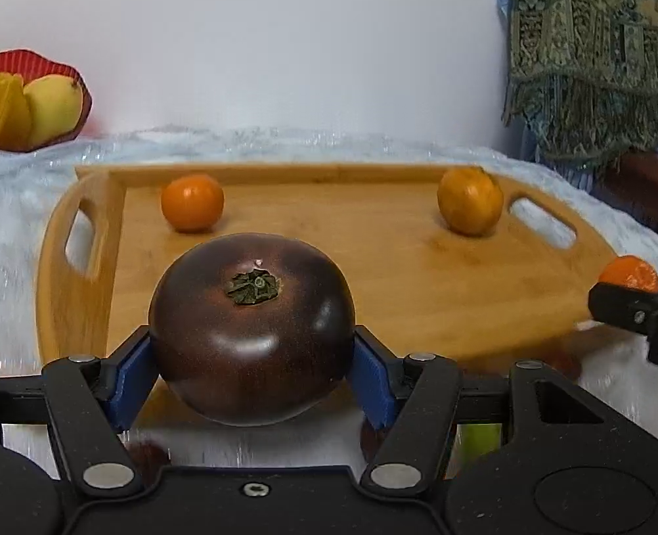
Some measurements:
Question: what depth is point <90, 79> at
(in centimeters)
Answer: 60.9

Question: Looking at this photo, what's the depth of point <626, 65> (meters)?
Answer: 0.737

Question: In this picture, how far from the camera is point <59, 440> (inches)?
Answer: 2.6

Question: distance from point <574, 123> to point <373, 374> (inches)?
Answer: 30.4

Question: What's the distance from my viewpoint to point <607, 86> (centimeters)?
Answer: 73.9

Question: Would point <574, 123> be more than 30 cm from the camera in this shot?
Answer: Yep.

